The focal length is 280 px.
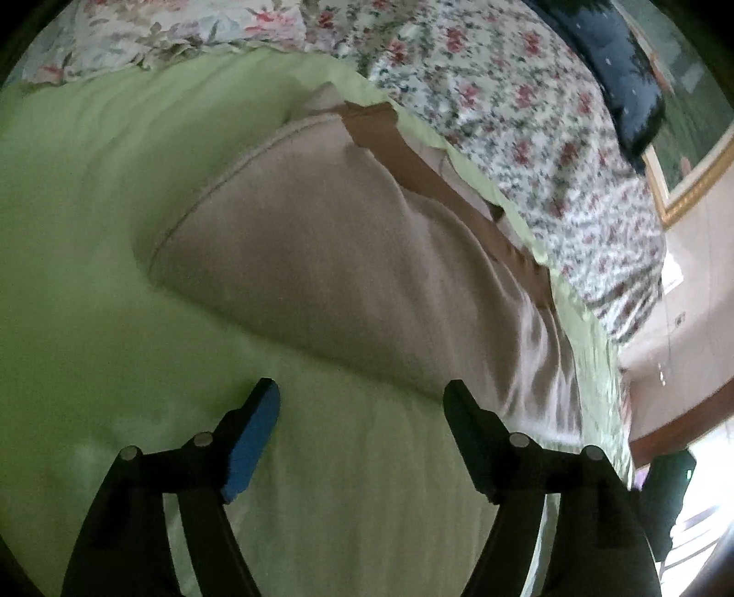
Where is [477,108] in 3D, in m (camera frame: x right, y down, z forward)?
(0.200, -0.346, 0.370)

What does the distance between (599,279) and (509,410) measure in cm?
68.3

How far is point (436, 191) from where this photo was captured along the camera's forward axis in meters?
0.273

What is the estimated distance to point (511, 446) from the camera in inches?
2.67

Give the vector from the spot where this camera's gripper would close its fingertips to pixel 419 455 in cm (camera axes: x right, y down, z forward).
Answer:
(3.2, 4.7, 1.0)

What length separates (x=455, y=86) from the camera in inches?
13.56

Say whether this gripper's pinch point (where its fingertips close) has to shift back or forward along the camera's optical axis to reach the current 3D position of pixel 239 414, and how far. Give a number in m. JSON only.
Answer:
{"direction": "back", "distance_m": 0.047}

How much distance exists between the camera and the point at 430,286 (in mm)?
191

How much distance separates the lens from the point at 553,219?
0.485 m

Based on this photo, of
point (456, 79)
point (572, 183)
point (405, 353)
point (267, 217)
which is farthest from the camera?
point (572, 183)

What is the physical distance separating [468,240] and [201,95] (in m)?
0.281

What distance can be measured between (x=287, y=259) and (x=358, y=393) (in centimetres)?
7.8

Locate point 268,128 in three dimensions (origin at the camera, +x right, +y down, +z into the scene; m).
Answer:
(-0.079, -0.151, 0.194)

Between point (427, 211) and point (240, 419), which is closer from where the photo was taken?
point (240, 419)

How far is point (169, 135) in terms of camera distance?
0.453 ft

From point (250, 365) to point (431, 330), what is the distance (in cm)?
11.3

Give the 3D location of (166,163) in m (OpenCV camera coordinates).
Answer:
(-0.122, -0.091, 0.129)

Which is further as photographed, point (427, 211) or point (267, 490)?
point (427, 211)

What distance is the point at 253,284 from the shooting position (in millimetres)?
129

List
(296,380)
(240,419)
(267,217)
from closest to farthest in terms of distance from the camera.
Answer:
(240,419), (296,380), (267,217)

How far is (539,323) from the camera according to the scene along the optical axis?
11.41 inches

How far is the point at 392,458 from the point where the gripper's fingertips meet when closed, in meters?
0.045

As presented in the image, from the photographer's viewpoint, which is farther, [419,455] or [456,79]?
[456,79]

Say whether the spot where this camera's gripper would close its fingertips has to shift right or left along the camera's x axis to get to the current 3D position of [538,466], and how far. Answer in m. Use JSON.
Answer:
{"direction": "right", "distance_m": 0.049}

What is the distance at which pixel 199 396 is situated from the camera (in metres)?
0.094

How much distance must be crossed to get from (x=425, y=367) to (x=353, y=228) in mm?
97

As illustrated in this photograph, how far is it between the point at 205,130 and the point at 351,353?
0.193 m
